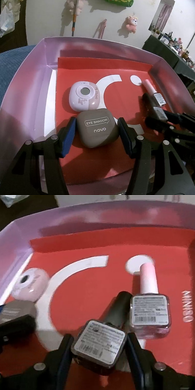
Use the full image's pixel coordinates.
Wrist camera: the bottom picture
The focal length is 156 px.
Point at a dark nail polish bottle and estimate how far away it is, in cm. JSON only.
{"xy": [98, 345], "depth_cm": 10.2}
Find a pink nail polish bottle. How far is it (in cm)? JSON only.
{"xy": [149, 314], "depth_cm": 11.9}
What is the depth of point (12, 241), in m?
0.232
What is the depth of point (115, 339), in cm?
10.4
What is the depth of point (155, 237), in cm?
18.0
